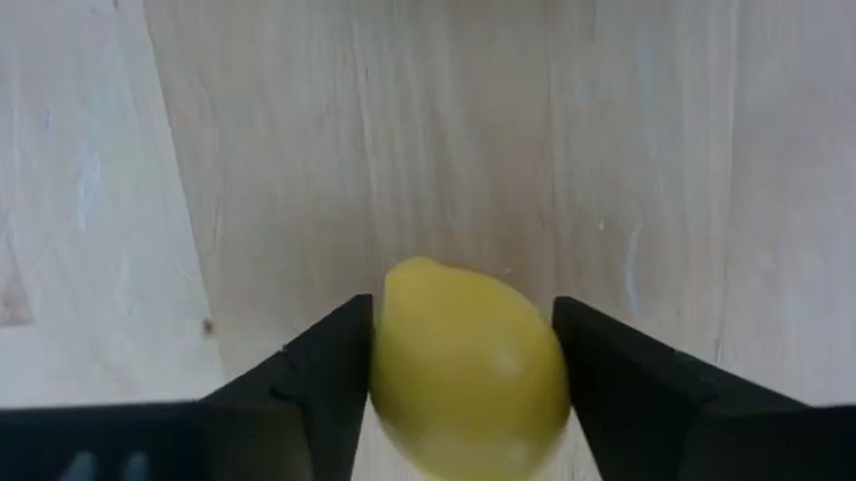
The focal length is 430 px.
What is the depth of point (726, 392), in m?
0.061
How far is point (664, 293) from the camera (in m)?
0.116
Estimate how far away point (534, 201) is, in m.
0.110
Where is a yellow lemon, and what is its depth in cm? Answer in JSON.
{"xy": [471, 401], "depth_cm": 8.4}
